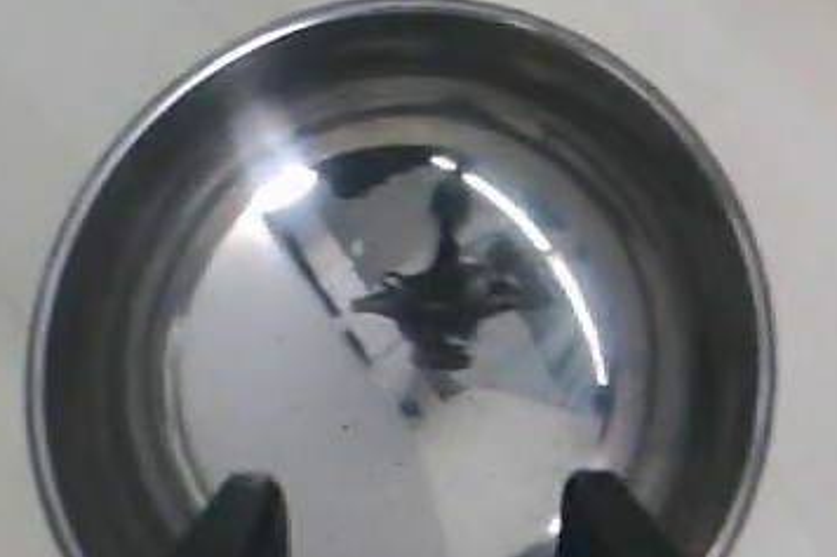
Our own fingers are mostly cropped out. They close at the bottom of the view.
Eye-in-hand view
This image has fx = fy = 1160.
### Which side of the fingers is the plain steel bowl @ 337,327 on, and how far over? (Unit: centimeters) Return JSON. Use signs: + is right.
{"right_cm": -2.1}

